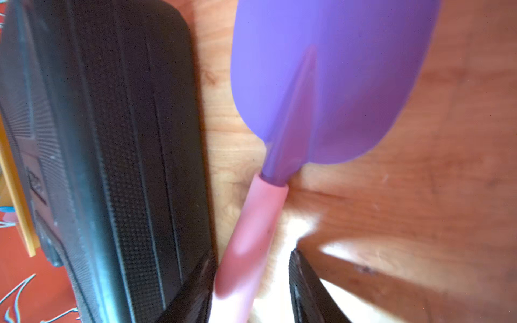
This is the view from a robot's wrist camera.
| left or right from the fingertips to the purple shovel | right |
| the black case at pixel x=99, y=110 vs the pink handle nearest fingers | the pink handle |
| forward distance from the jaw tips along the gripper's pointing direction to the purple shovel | 13 mm |
